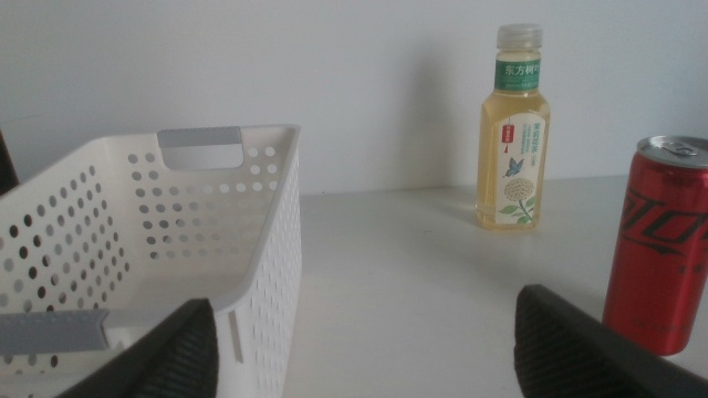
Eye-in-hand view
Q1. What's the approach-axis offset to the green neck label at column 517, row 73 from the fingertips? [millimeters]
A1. 369

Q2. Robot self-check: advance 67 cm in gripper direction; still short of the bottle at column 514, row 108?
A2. no

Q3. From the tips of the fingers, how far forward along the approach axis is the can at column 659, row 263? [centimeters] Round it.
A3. 18

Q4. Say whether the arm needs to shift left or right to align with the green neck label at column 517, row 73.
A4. right

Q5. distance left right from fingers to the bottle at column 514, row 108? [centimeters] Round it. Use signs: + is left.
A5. -15

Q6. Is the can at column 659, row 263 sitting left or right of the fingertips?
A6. right

